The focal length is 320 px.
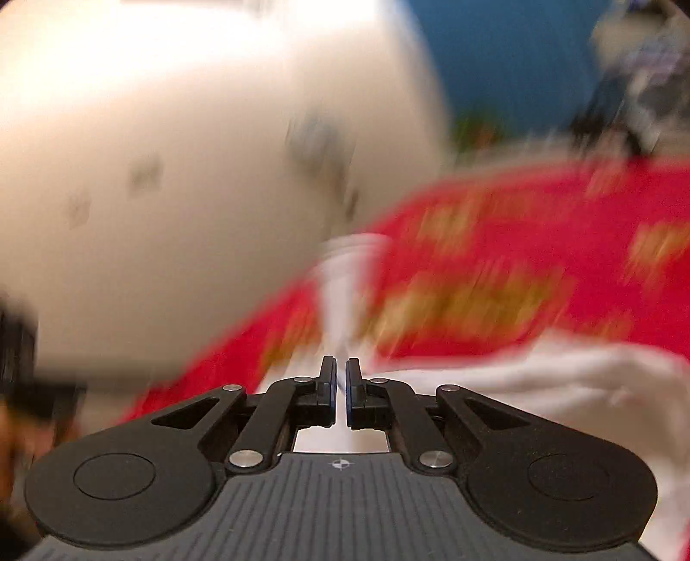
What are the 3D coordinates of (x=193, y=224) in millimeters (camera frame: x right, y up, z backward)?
(-755, 330, -1515)

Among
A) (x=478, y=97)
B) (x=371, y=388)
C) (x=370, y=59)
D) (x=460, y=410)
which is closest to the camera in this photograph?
(x=460, y=410)

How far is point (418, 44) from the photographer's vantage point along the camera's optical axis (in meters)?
1.903

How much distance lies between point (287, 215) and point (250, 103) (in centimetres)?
78.1

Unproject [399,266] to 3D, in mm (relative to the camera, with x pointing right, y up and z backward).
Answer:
(139, 53, -763)

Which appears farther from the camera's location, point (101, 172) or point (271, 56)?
point (271, 56)

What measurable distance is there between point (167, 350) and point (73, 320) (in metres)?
0.499

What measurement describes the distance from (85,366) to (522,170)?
8.222 feet

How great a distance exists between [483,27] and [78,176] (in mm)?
2741

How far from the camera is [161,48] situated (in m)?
1.240

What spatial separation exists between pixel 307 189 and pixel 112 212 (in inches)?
50.05

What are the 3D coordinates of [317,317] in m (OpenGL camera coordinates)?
(-0.049, -0.058, -0.659)

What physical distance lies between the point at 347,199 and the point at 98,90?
5.632 ft

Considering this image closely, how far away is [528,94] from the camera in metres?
1.754

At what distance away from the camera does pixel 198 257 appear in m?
1.542

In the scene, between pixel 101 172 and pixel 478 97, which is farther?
pixel 478 97

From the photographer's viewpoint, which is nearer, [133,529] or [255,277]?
[133,529]

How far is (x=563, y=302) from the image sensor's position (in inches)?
15.81

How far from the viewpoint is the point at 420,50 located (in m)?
1.910

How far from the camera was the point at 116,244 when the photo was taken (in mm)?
1205

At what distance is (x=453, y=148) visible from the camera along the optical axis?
2.041 meters

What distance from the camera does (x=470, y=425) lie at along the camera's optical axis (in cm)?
6.6

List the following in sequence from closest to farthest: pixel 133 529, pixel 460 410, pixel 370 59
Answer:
pixel 133 529, pixel 460 410, pixel 370 59
